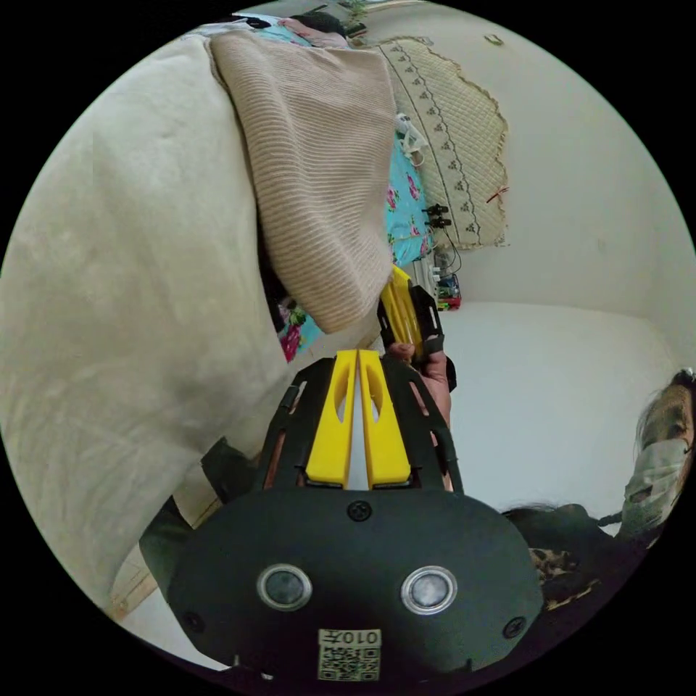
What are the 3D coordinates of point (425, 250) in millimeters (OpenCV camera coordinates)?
(582, -821, 1425)

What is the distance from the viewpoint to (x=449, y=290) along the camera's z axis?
189.2cm

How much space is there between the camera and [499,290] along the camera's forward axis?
1705mm

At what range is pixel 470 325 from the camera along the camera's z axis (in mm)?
1605

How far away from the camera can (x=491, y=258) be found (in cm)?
154.9

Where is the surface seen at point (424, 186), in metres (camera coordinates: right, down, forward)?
(0.607, -1.392, 1.283)

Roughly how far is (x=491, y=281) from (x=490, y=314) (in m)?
0.37

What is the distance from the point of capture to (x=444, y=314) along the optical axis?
191.0 centimetres

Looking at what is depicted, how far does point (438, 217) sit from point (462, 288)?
0.83 meters

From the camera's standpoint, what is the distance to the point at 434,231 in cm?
152.7

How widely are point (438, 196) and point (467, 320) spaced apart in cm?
112.0

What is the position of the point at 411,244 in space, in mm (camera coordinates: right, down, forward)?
(380, -695, 1149)

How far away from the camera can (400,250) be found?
1.02 meters

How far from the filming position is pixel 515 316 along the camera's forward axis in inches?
58.69

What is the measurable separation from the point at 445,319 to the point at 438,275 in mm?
426

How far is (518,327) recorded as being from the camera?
4.480ft
